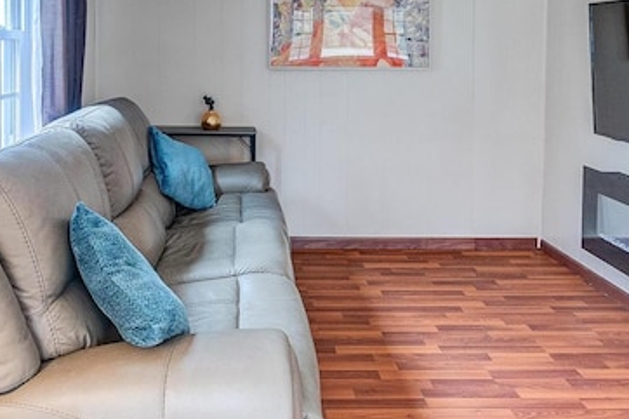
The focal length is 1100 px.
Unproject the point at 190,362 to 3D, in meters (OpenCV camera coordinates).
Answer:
(-0.27, 0.33, 2.34)

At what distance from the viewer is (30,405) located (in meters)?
2.31

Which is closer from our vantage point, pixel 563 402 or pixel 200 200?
pixel 563 402

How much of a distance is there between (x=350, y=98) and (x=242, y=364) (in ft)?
14.5

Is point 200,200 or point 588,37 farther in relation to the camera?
point 588,37

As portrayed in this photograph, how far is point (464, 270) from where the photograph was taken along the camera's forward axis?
614 centimetres

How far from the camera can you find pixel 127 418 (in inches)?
89.2

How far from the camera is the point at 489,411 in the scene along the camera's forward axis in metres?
3.72

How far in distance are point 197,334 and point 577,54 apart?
13.4ft

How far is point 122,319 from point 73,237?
0.27 metres

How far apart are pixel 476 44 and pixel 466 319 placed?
2205 mm

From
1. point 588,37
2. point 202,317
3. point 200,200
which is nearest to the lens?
point 202,317

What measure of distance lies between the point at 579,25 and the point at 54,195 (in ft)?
13.0

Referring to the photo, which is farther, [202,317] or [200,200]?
[200,200]

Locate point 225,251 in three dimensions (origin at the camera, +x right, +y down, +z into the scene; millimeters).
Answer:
(-328, 153, 4012)

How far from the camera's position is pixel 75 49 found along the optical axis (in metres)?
5.05

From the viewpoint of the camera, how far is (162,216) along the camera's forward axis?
4525 millimetres

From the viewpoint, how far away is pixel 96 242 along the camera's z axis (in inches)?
101

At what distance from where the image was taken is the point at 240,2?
6.51 m

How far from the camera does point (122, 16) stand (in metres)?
6.45

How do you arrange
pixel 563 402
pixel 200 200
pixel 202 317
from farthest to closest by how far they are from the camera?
pixel 200 200, pixel 563 402, pixel 202 317

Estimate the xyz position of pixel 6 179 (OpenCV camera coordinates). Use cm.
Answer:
(-73, -7, 258)

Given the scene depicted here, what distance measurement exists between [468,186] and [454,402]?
3.07m
